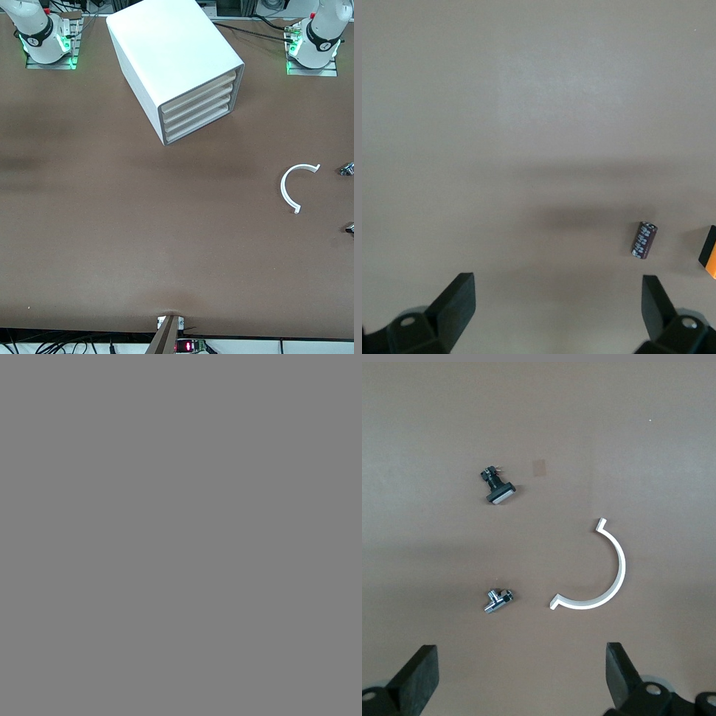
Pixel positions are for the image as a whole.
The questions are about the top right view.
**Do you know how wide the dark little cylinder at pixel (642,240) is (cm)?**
3.2

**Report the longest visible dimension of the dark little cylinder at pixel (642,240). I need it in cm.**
6.6

